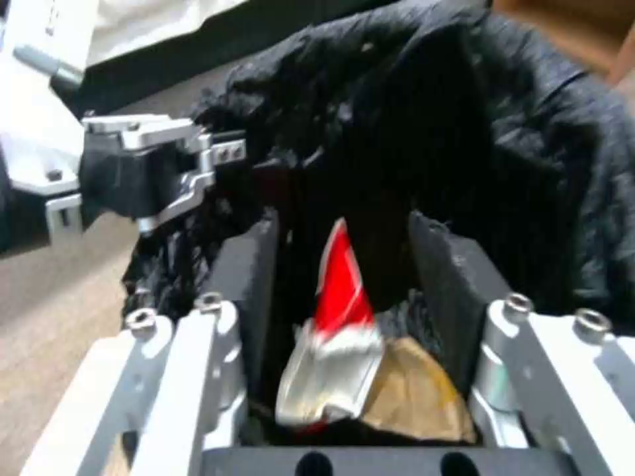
Query: Which one is closer to the lens, the point at (6, 349) or the point at (227, 92), in this image?
Result: point at (227, 92)
Query: Next, the distance between the point at (237, 164) and the point at (302, 49). Measure in m.
Result: 0.078
Query: Can you tell me which is farther away, the point at (351, 185) or the point at (237, 164)?
Result: point at (351, 185)
Query: the depth at the point at (341, 170) in m?
Result: 0.271
